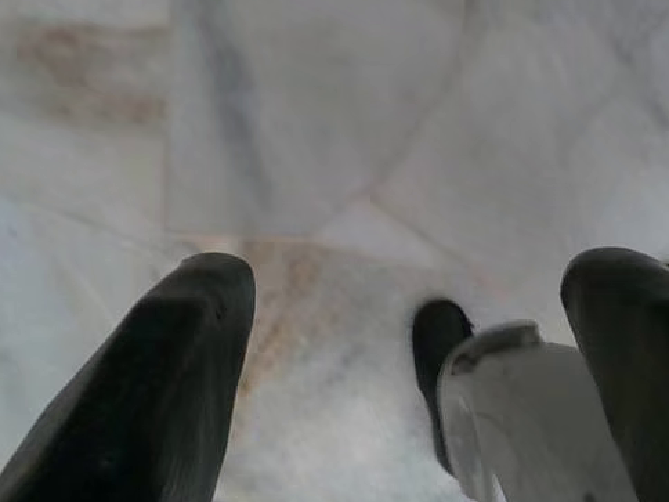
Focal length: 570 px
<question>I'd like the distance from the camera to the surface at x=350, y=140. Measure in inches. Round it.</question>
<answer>It's 25 in away.</answer>
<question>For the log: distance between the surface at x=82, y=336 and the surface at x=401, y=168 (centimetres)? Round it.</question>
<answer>The distance is about 42 cm.</answer>
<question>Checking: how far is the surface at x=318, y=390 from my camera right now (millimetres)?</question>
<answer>648 mm.</answer>
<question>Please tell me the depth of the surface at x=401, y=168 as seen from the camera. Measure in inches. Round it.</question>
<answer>25 in.</answer>
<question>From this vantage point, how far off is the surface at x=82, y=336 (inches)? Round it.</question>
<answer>Roughly 27 in.</answer>
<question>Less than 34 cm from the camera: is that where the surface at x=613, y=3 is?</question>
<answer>nope</answer>
